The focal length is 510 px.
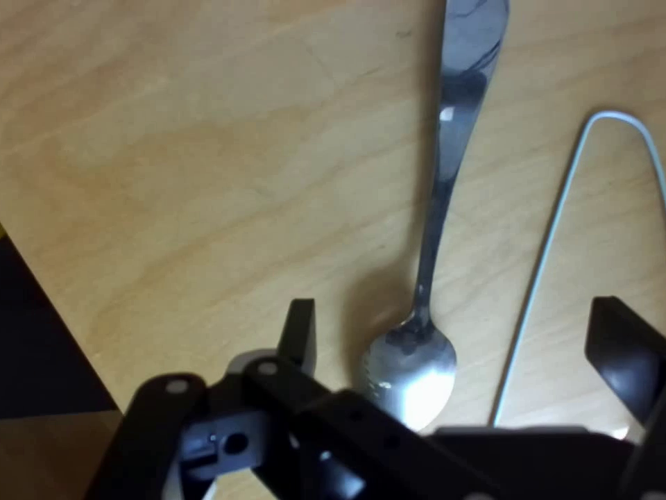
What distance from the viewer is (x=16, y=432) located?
3.694 ft

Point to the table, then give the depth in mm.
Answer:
(223,207), 206 mm

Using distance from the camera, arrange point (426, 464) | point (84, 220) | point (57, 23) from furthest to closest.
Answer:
1. point (84, 220)
2. point (57, 23)
3. point (426, 464)

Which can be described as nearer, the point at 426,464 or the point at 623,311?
the point at 426,464

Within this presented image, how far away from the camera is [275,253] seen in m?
0.211

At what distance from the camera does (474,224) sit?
20.8 cm

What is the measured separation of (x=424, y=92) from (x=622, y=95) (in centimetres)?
7.7

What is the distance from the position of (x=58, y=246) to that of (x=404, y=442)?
18.0cm

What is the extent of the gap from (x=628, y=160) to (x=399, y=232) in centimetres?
9.6

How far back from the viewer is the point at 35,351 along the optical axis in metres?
1.038

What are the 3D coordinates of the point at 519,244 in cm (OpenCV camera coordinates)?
(7.8, -0.2, 21.0)

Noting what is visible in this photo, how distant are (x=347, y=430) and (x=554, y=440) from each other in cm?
3.9

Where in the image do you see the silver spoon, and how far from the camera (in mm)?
(445, 187), 202 mm

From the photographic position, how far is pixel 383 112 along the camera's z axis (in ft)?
0.641

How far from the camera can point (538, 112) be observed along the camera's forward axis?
0.194 m

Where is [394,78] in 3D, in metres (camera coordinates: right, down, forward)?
(0.023, -0.065, 0.192)

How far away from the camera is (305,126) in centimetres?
19.7

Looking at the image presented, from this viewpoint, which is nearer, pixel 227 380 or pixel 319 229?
pixel 227 380

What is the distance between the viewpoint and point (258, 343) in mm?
222
